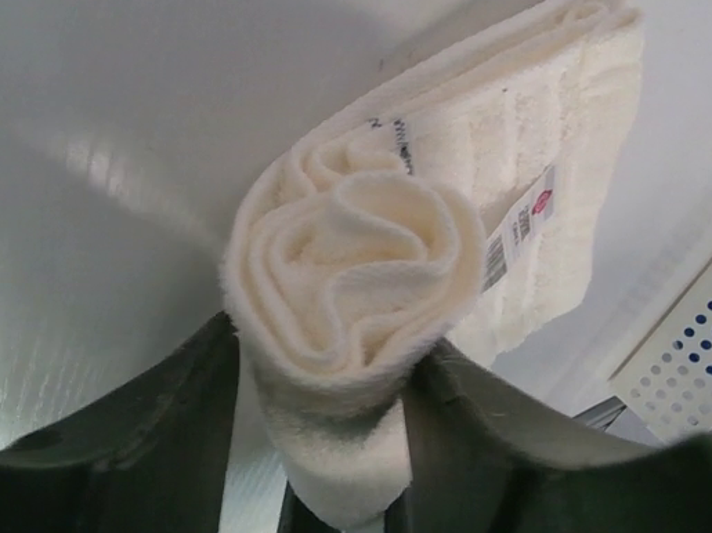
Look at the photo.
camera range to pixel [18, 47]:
8.1 centimetres.
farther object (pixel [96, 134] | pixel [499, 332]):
Pixel [499, 332].
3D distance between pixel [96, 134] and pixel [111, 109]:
0.5 centimetres.
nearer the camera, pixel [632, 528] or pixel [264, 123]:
Pixel [632, 528].
